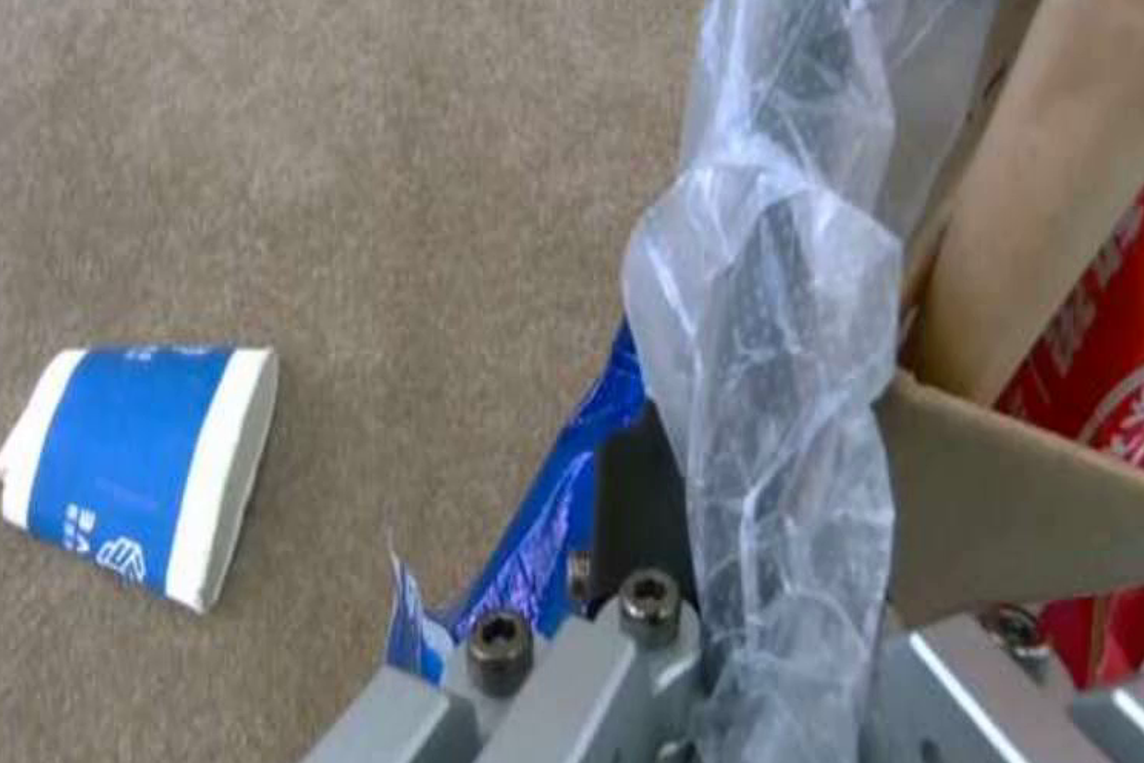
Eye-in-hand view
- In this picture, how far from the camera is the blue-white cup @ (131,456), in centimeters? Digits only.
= 38.5
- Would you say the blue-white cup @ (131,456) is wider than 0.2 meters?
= nope
